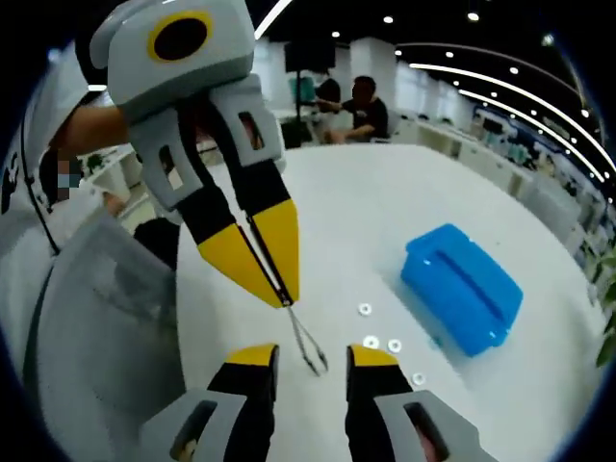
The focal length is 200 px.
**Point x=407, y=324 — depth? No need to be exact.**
About 8 inches.

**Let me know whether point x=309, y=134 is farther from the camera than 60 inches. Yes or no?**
yes

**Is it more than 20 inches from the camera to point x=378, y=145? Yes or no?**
yes

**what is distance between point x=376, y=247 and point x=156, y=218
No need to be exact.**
My estimate is 34 inches.

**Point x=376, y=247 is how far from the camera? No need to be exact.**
About 12 inches.

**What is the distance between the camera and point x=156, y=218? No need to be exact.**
27 inches or so.

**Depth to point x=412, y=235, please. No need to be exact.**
Point x=412, y=235 sits about 13 inches away.

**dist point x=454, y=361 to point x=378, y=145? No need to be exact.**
Roughly 34 inches.

